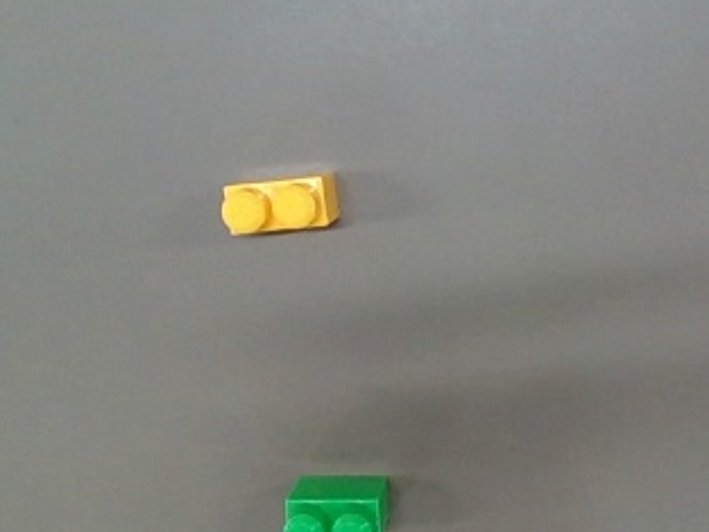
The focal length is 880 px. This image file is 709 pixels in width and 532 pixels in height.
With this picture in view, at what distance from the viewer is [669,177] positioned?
546 mm

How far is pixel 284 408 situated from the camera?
0.622 metres

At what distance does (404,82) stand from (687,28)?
183 millimetres

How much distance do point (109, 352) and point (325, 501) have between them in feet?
0.595

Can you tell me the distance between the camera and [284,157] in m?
0.587

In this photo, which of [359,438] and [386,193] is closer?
[386,193]

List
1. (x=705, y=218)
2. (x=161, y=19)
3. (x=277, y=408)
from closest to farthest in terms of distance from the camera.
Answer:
(x=705, y=218)
(x=161, y=19)
(x=277, y=408)

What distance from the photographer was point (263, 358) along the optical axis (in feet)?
2.026

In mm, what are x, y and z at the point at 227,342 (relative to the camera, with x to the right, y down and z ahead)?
(-84, 52, 619)

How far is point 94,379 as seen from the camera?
25.25 inches

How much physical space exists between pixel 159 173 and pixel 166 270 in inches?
2.59

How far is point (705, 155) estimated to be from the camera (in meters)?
0.539

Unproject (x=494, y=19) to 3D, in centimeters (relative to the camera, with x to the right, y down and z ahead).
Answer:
(8.9, -15.6, 54.6)

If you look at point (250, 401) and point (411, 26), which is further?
point (250, 401)

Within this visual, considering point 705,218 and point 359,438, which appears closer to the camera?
point 705,218

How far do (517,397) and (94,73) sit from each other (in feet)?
1.156

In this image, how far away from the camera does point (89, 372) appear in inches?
25.22

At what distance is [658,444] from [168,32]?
0.425 m

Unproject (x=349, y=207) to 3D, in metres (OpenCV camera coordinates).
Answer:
(-0.002, -0.039, 0.586)

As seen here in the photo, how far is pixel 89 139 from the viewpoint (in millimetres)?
607

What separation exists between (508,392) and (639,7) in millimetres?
267

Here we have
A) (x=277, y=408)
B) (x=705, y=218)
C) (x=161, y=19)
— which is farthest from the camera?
(x=277, y=408)

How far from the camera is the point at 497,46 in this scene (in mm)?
549
